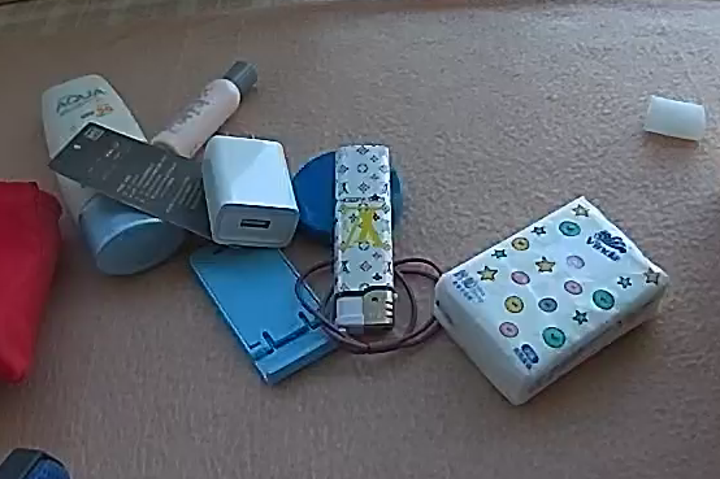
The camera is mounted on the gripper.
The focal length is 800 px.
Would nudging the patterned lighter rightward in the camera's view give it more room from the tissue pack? no
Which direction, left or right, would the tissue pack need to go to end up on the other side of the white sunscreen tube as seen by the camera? left
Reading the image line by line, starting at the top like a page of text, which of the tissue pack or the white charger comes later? the tissue pack
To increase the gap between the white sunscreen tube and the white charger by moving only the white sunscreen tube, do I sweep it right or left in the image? left
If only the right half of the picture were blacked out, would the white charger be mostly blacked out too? no
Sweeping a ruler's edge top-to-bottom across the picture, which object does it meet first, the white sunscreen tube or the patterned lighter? the white sunscreen tube
